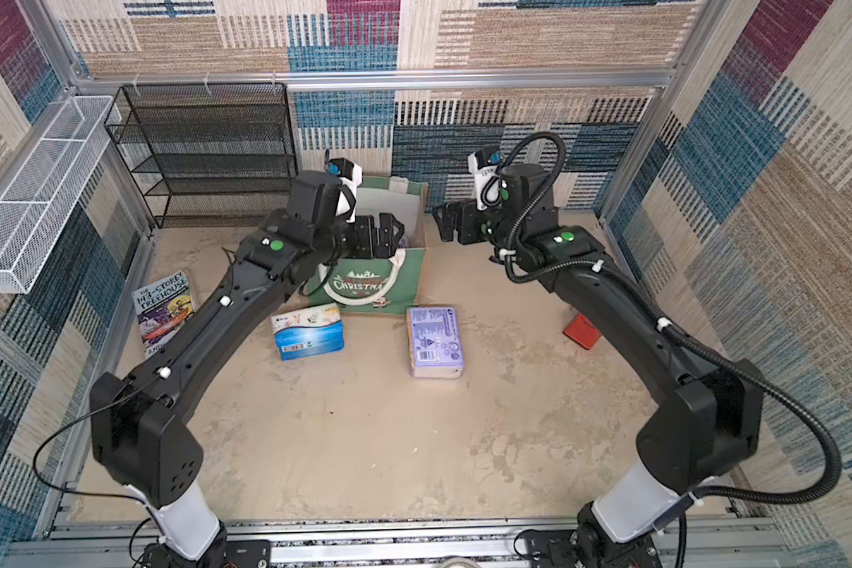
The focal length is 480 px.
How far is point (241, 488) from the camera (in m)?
0.830
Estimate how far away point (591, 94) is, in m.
1.015
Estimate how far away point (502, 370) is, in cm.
96.5
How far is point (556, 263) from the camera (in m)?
0.579
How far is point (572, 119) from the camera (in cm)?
106.1
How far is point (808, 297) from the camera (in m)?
0.704
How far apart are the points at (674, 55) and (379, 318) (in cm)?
78.7
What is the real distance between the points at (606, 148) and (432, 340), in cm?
63.6
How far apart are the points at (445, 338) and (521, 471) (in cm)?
26.3
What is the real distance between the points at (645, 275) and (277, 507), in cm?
94.1
